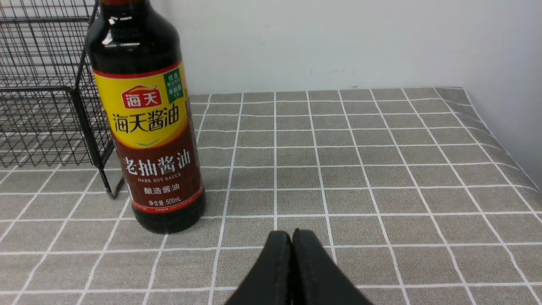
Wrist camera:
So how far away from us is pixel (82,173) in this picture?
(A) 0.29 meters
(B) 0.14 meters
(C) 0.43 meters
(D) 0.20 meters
C
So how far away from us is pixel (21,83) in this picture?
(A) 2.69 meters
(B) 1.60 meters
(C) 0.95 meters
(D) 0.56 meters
D
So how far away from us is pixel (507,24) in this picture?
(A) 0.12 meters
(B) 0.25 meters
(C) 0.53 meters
C
